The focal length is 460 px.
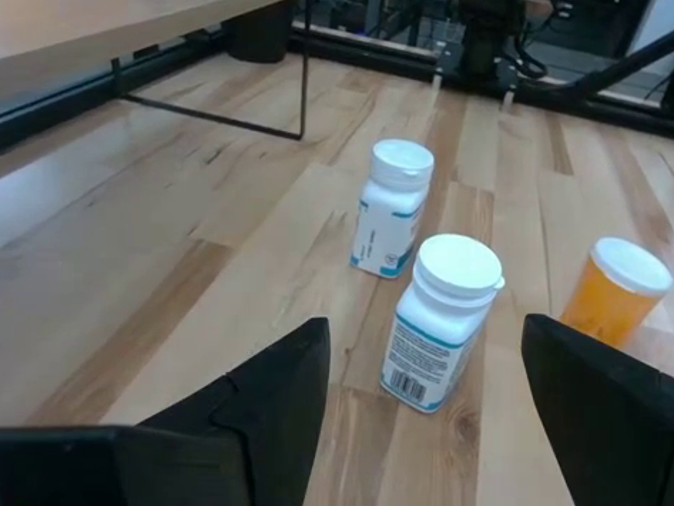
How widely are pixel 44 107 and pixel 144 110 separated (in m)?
0.09

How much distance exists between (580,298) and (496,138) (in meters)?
0.33

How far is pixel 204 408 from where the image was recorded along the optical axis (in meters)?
0.07

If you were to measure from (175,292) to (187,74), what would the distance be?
395 mm

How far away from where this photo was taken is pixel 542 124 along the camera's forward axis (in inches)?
23.92

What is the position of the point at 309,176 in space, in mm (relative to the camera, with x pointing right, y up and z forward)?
(-23, 70, 423)

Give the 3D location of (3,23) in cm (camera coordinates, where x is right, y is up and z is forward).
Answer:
(-12.8, 8.8, 19.1)

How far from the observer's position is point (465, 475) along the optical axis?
0.697 feet

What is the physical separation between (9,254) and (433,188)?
1.064ft

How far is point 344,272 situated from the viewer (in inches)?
12.65

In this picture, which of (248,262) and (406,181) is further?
(248,262)

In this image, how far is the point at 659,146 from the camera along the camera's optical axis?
59.8 centimetres

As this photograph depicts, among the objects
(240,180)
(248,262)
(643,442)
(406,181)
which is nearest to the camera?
(643,442)

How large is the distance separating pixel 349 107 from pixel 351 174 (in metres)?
0.17

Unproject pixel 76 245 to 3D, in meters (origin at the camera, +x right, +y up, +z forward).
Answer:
(-0.169, 0.005, 0.318)

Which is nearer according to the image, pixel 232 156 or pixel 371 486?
pixel 371 486

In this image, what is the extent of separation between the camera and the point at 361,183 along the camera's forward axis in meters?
0.42

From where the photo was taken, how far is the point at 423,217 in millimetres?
388

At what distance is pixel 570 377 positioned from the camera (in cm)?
7.9

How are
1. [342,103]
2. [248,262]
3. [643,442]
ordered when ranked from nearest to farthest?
1. [643,442]
2. [248,262]
3. [342,103]

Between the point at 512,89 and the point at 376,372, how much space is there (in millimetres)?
542

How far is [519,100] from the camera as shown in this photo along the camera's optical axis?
2.193 feet

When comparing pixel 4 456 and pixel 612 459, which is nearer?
pixel 4 456
